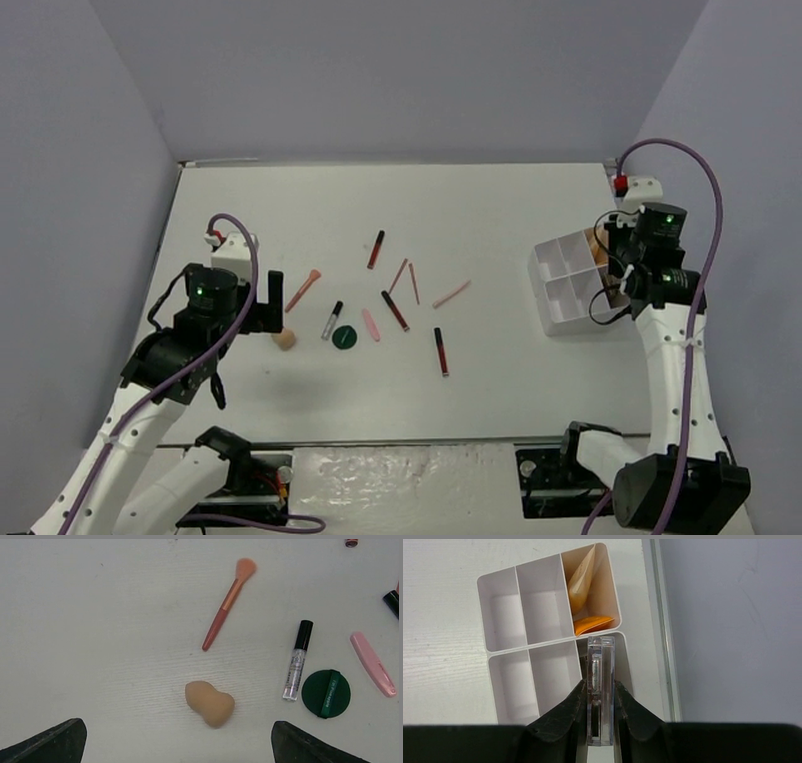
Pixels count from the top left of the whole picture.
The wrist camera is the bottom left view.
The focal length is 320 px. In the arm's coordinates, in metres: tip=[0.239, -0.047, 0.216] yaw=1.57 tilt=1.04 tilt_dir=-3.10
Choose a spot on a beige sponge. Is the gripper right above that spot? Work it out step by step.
Beige sponge: pixel (209, 703)
Where the gripper would land: (197, 734)
Gap right in the picture ≈ 0.014 m
Gap up in the picture ≈ 0.030 m
Picture right, in the arm's axes = (cos(yaw), sin(yaw)) = (cos(1.57), sin(1.57)) = (0.001, 1.000)
Picture up, in the arm's axes = (-sin(yaw), cos(yaw)) = (-1.000, 0.001)
Move = gap right × picture right + gap up × picture up = 0.014 × (0.001, 1.000) + 0.030 × (-1.000, 0.001) = (-0.030, 0.014) m
Target = tip + move = (0.239, -0.047) + (-0.030, 0.014) = (0.209, -0.033) m
Length of the move = √((-0.030)² + 0.014²) = 0.033 m
Lined up (within 0.02 m)? 0.033 ≥ 0.02, so no
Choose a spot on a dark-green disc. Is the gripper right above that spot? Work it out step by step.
Dark-green disc: pixel (327, 692)
Where the gripper would land: (197, 734)
Gap right in the picture ≈ 0.138 m
Gap up in the picture ≈ 0.043 m
Picture right, in the arm's axes = (cos(yaw), sin(yaw)) = (cos(1.57), sin(1.57)) = (0.001, 1.000)
Picture up, in the arm's axes = (-sin(yaw), cos(yaw)) = (-1.000, 0.001)
Move = gap right × picture right + gap up × picture up = 0.138 × (0.001, 1.000) + 0.043 × (-1.000, 0.001) = (-0.043, 0.138) m
Target = tip + move = (0.239, -0.047) + (-0.043, 0.138) = (0.196, 0.091) m
Length of the move = √((-0.043)² + 0.138²) = 0.145 m
Lined up (within 0.02 m)? 0.145 ≥ 0.02, so no
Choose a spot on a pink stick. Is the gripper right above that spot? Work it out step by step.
Pink stick: pixel (374, 663)
Where the gripper would land: (197, 734)
Gap right in the picture ≈ 0.191 m
Gap up in the picture ≈ 0.076 m
Picture right, in the arm's axes = (cos(yaw), sin(yaw)) = (cos(1.57), sin(1.57)) = (0.001, 1.000)
Picture up, in the arm's axes = (-sin(yaw), cos(yaw)) = (-1.000, 0.001)
Move = gap right × picture right + gap up × picture up = 0.191 × (0.001, 1.000) + 0.076 × (-1.000, 0.001) = (-0.076, 0.191) m
Target = tip + move = (0.239, -0.047) + (-0.076, 0.191) = (0.163, 0.144) m
Length of the move = √((-0.076)² + 0.191²) = 0.206 m
Lined up (within 0.02 m)? 0.206 ≥ 0.02, so no
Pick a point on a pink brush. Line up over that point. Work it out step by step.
Pink brush: pixel (227, 602)
Where the gripper would land: (197, 734)
Gap right in the picture ≈ 0.033 m
Gap up in the picture ≈ 0.146 m
Picture right, in the arm's axes = (cos(yaw), sin(yaw)) = (cos(1.57), sin(1.57)) = (0.001, 1.000)
Picture up, in the arm's axes = (-sin(yaw), cos(yaw)) = (-1.000, 0.001)
Move = gap right × picture right + gap up × picture up = 0.033 × (0.001, 1.000) + 0.146 × (-1.000, 0.001) = (-0.146, 0.033) m
Target = tip + move = (0.239, -0.047) + (-0.146, 0.033) = (0.093, -0.014) m
Length of the move = √((-0.146)² + 0.033²) = 0.150 m
Lined up to begin with (within 0.02 m)? 0.150 ≥ 0.02, so no
